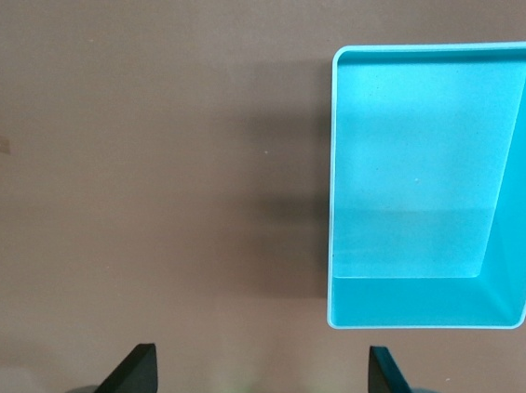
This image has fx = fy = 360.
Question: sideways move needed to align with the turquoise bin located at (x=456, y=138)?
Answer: 22.0 centimeters to the right

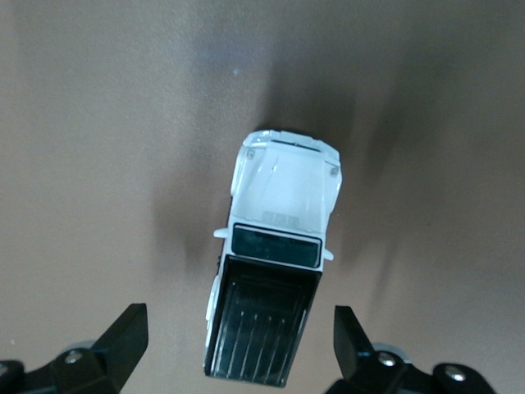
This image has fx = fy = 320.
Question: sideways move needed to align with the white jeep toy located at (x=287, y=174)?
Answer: 2.1 centimeters to the right

